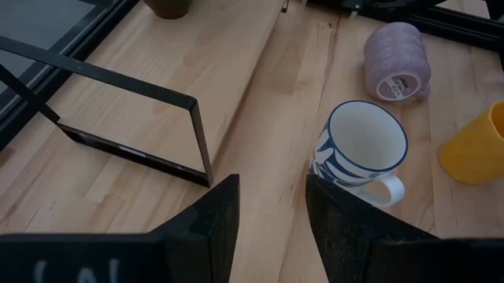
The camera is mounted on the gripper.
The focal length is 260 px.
**Question:** In a left-right flipped copy of this image, is the gripper to the left or right of the white blue-patterned mug?
**Answer:** right

**Question:** Should someone push the handle leftward, as the camera sees it, to bring it within the gripper's reach?
**Answer:** yes

